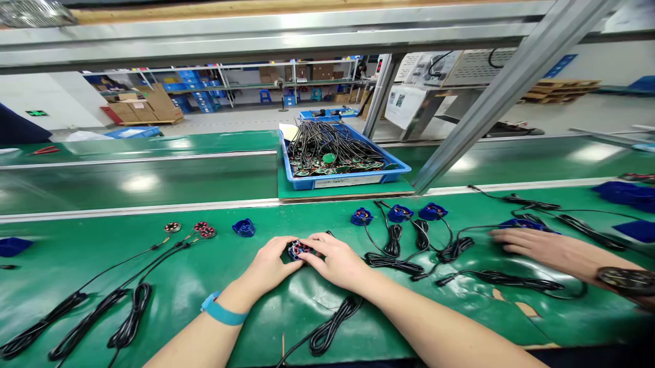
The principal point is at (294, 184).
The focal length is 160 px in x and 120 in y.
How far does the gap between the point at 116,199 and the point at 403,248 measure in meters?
1.95

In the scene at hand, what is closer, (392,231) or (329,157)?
(392,231)

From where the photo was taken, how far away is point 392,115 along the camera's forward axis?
0.92 metres

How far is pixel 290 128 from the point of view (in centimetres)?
83.6

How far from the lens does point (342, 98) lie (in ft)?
15.09

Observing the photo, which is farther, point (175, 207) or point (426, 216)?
point (175, 207)

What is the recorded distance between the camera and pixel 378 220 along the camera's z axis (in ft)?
1.54

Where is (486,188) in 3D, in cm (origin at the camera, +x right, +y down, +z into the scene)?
(67.4, 2.0, 56.5)

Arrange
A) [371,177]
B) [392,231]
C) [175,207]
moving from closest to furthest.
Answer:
[392,231] → [371,177] → [175,207]

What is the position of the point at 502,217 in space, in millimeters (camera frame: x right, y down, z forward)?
(593, 126, 458)

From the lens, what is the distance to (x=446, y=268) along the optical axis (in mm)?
352

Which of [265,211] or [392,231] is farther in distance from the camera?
[265,211]

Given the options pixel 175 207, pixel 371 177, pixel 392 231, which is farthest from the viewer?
pixel 175 207

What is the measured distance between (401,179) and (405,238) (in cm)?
25.4

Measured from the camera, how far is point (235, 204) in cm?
54.4

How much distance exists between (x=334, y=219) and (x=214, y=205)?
403 millimetres

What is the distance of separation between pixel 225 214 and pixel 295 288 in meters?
0.33

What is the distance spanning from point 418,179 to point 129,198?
6.036 ft

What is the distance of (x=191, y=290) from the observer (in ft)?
1.11

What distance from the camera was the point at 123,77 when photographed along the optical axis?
5.94 meters

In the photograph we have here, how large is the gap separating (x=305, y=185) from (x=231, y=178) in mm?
544

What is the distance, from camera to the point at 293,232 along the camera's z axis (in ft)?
1.44

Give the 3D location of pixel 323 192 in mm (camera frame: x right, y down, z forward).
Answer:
(89, 37, 515)
